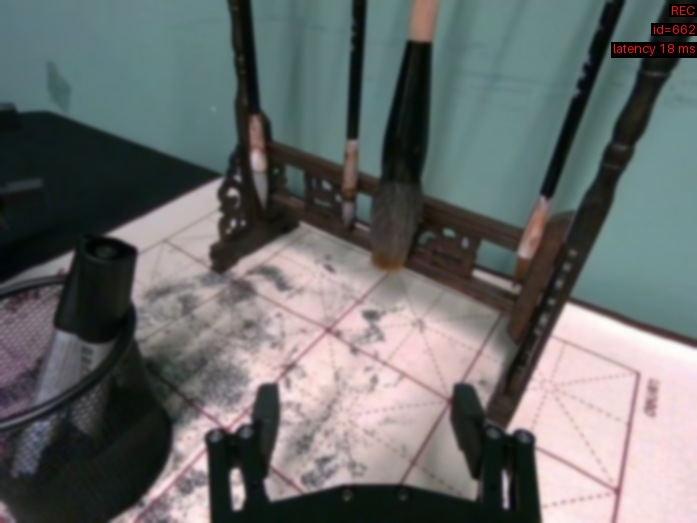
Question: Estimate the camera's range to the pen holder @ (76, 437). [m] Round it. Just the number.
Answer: 0.18

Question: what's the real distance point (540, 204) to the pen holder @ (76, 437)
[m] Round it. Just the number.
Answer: 0.24

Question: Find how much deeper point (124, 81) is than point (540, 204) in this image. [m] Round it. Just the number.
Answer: 0.33

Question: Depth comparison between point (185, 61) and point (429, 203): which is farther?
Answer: point (185, 61)

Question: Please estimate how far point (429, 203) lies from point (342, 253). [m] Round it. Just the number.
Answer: 0.14

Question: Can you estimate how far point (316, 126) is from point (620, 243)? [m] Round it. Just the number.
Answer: 0.28

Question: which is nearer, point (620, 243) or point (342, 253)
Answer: point (620, 243)

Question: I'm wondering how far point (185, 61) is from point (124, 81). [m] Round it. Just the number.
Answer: 0.13

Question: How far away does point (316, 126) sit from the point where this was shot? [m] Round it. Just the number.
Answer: 0.43

